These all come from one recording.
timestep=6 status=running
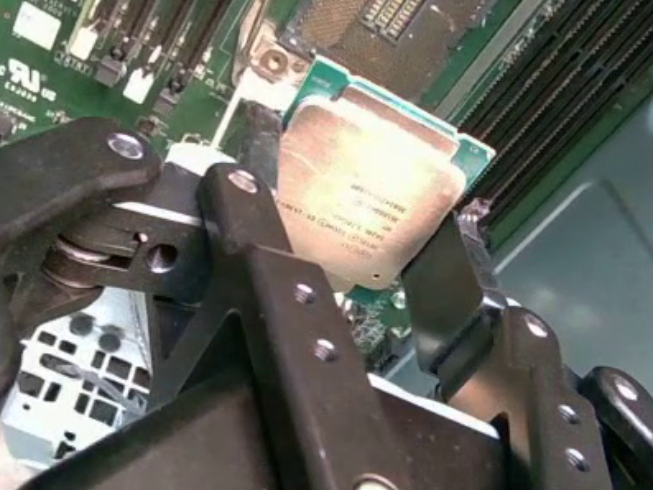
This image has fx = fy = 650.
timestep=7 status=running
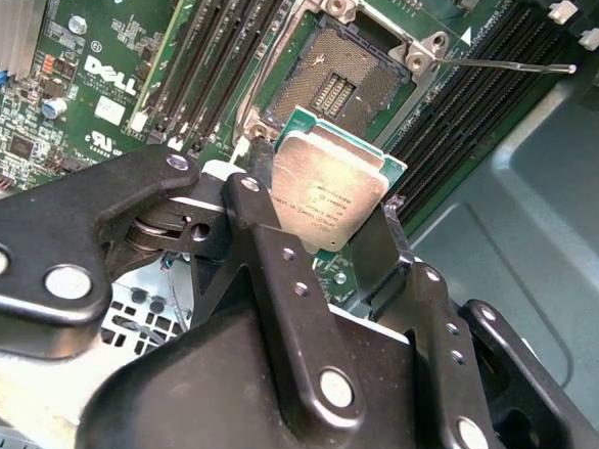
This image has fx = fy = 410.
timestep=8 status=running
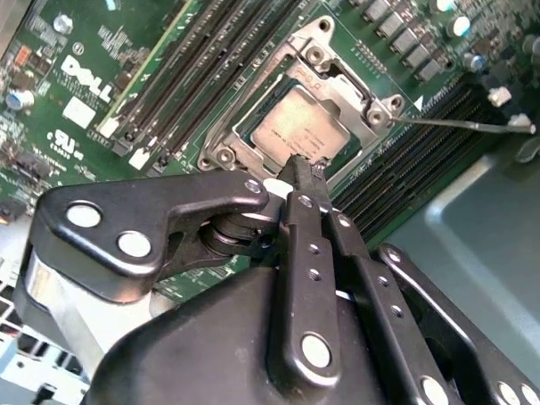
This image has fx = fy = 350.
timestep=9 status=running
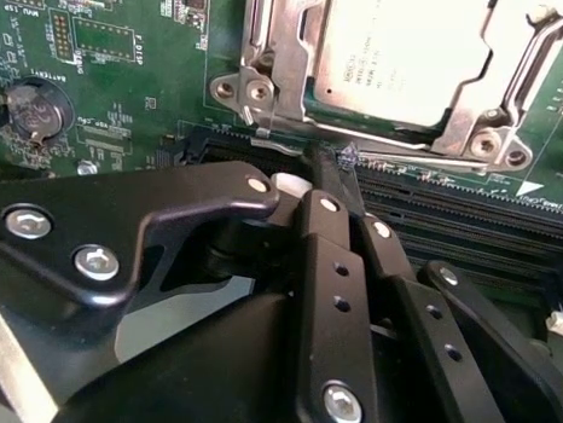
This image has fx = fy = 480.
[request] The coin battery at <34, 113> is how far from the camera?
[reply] About 16.6 centimeters.
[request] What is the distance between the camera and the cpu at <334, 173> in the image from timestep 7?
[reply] About 13.8 centimeters.
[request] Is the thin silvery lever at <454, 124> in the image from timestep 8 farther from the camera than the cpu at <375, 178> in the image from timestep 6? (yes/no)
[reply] Yes.
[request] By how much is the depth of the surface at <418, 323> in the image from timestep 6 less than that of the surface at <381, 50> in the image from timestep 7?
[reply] 4.9 centimeters.
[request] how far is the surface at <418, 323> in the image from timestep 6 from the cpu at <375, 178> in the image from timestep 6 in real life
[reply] About 3.3 centimeters.
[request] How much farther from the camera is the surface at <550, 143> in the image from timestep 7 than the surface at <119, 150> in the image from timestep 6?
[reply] 9.9 centimeters.
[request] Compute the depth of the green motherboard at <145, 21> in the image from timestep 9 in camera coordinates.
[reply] About 14.3 centimeters.
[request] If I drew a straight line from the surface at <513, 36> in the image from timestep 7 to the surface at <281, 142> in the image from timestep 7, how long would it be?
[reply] About 13.1 centimeters.
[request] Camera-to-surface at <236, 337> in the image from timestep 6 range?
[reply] About 8.5 centimeters.
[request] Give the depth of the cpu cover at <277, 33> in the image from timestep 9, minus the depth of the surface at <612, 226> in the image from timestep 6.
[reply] -8.3 centimeters.
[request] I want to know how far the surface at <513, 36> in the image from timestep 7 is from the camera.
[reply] About 18.8 centimeters.
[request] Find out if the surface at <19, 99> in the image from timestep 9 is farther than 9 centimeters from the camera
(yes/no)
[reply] Yes.
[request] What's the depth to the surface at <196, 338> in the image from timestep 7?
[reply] About 6.5 centimeters.
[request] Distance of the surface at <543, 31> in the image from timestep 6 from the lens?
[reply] About 20.8 centimeters.
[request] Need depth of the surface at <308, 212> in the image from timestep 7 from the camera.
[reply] About 14.5 centimeters.
